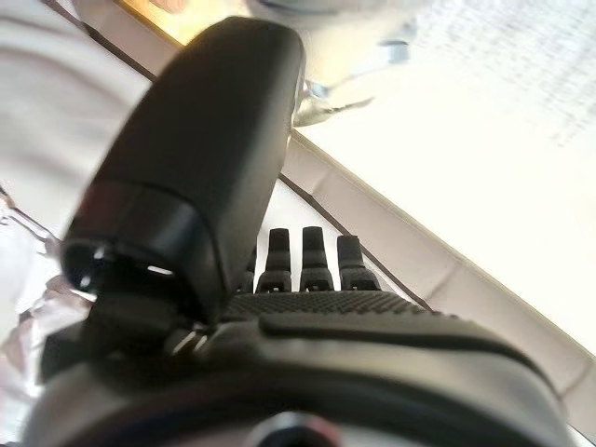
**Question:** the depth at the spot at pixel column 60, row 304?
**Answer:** 0.346 meters.

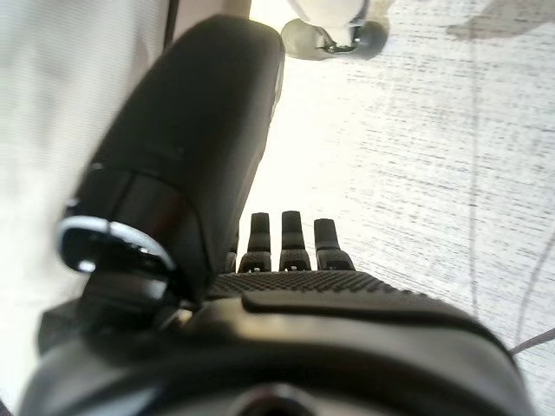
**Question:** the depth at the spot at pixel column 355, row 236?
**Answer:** 0.589 meters.

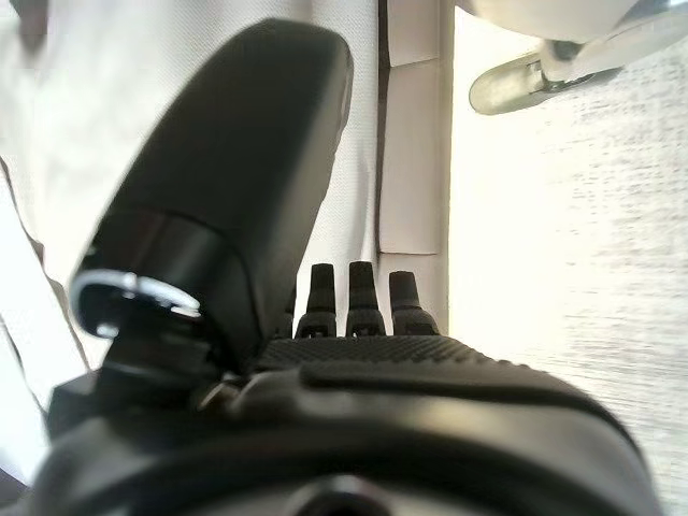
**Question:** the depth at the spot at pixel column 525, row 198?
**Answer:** 0.523 meters.

